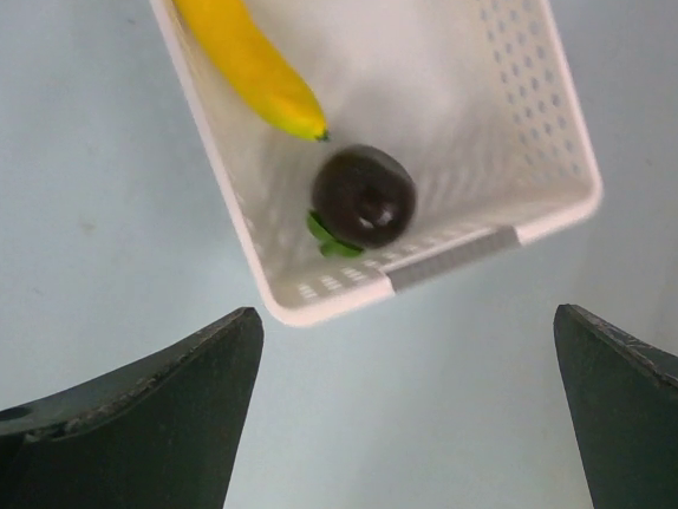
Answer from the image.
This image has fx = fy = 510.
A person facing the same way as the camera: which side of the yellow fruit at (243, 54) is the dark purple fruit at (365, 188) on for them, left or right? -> right
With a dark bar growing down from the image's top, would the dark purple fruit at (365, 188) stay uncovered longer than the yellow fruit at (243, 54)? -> yes
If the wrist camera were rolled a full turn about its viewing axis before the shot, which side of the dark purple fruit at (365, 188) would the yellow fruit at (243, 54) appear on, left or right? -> left
